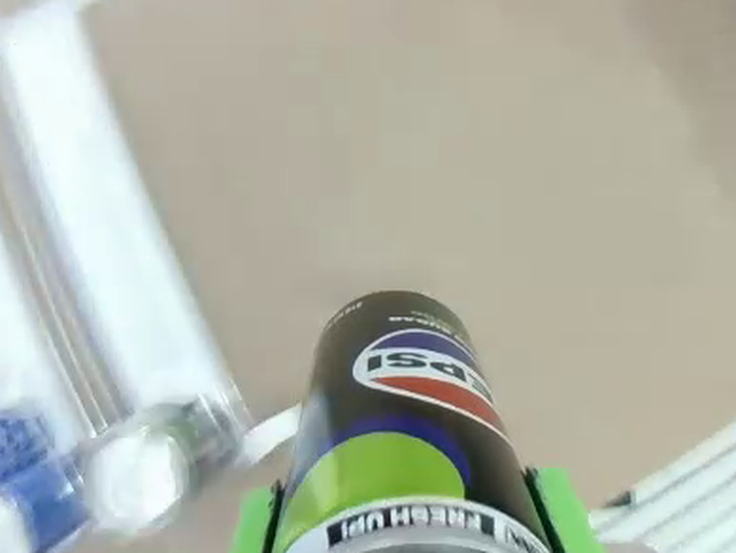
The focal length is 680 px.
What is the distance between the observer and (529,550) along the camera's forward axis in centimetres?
10.3

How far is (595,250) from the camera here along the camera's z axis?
0.469 meters

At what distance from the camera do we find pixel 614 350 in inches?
18.29

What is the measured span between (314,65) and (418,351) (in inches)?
14.11

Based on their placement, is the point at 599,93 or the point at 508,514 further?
the point at 599,93

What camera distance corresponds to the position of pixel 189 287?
1.519 feet

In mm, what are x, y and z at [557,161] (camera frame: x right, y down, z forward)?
(136, -84, 474)

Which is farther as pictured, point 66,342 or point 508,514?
point 66,342

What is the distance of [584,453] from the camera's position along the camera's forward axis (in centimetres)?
45.9

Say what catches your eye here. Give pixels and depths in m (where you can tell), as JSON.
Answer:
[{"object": "green band", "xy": [408, 459]}, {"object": "rack", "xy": [23, 212], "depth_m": 0.463}]

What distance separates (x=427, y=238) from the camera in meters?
0.468

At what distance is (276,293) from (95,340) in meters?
0.135

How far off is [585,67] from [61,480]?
46.1cm

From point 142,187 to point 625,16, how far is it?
38.7 cm

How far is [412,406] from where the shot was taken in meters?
0.137

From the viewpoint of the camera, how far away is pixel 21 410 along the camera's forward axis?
42.1 centimetres

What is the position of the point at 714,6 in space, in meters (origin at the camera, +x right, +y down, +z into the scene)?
(0.283, -0.228, 0.486)

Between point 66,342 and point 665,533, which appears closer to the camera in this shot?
point 66,342
